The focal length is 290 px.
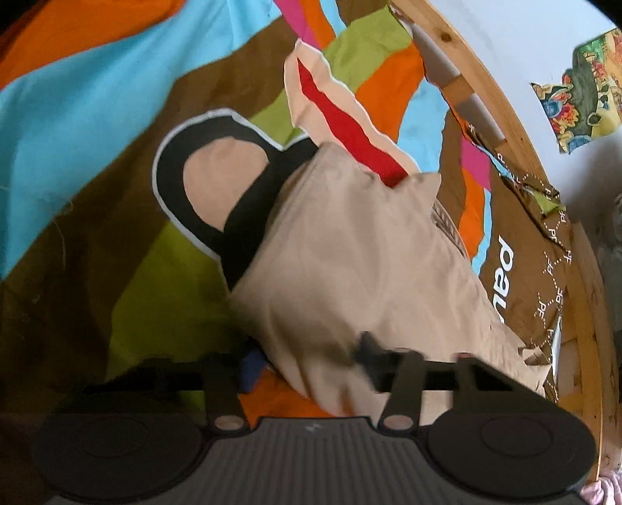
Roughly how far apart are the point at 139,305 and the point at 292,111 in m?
0.198

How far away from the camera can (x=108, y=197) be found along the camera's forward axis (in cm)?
10.6

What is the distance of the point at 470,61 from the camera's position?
38.5cm

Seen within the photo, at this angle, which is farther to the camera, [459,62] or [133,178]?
[459,62]

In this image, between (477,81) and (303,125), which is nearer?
(303,125)

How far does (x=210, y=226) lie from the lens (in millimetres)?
156

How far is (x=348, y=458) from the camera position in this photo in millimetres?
49

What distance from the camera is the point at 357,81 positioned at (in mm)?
306

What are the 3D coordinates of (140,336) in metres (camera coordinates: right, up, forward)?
(-0.081, -0.032, 0.113)

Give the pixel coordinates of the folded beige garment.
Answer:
[362,256]

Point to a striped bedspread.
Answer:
[86, 109]

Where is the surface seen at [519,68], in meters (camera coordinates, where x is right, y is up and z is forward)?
(0.448, 0.437, 0.391)

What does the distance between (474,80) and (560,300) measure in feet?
1.675

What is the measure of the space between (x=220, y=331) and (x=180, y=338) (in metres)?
0.022

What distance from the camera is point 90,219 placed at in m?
0.095

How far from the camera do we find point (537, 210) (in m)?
0.489

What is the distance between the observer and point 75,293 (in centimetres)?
8.9
